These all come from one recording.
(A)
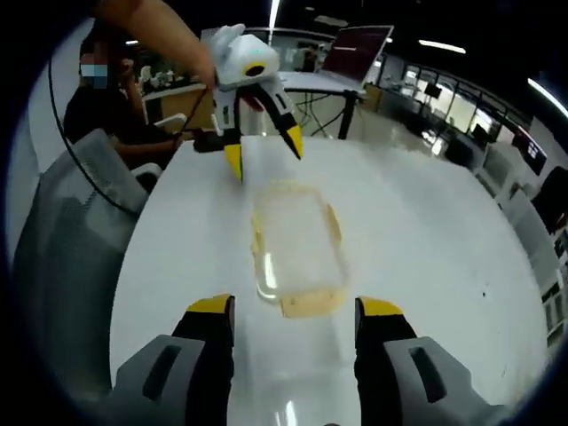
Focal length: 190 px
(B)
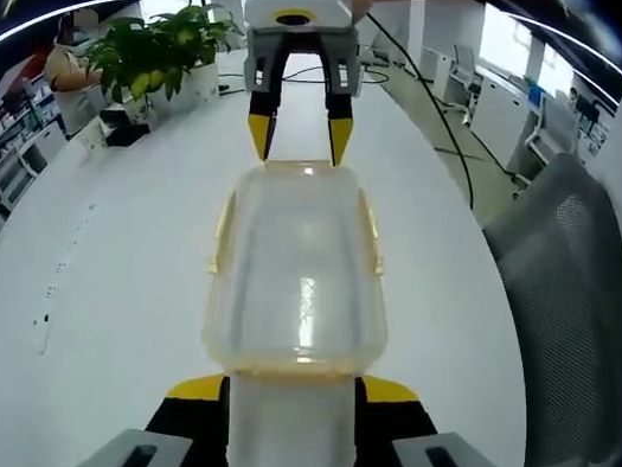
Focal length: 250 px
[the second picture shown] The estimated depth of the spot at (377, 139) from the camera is 411 mm.
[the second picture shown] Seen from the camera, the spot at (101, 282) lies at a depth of 220 mm.
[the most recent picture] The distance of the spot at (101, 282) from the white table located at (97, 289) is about 10 mm.
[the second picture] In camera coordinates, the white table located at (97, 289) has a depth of 214 mm.
